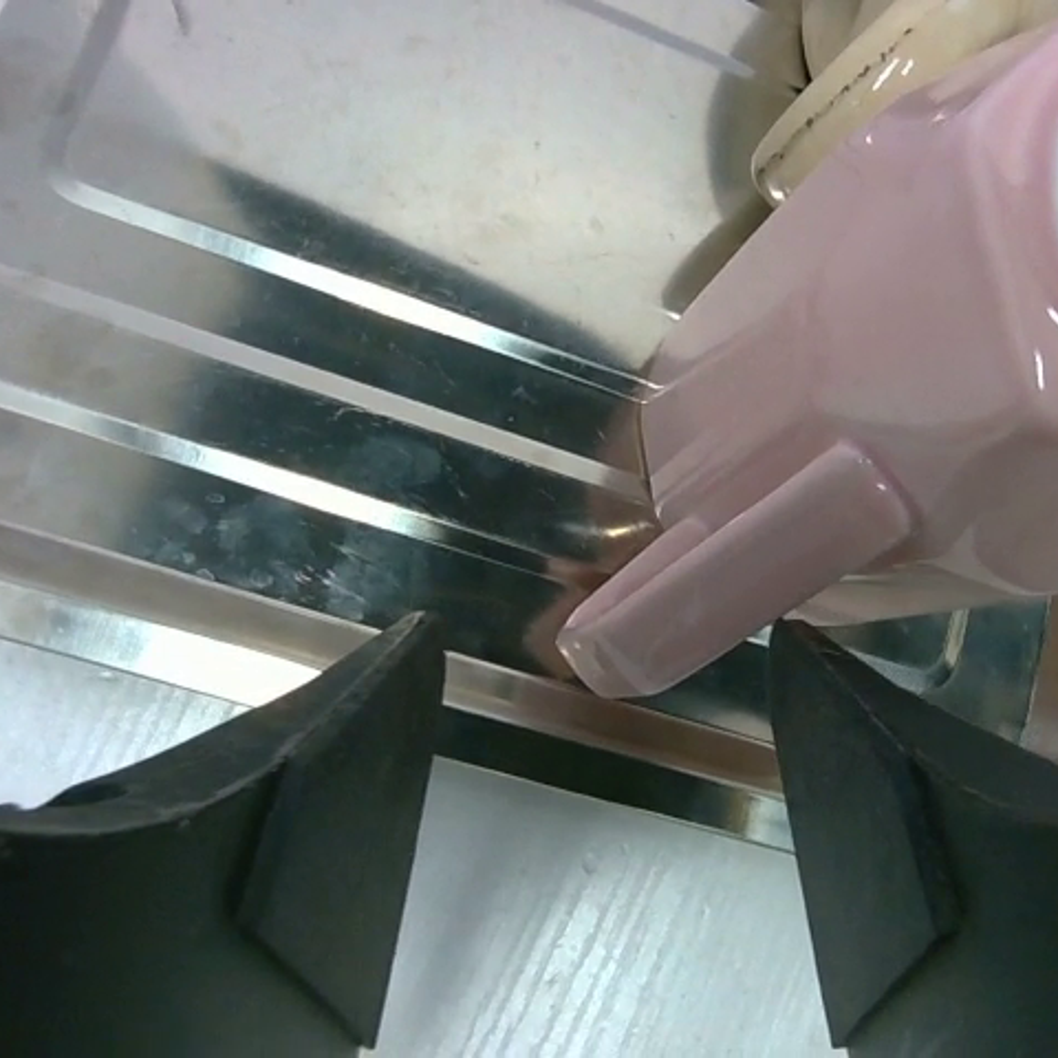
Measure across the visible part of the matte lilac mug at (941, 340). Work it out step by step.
Real size ≈ 7.2 cm
Endpoints: (886, 112), (1003, 598)
Size in pixels = √((1003 − 886)² + (598 − 112)²) = 500 px
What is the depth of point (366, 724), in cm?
10.1
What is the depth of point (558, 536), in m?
0.19
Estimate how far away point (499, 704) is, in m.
0.18
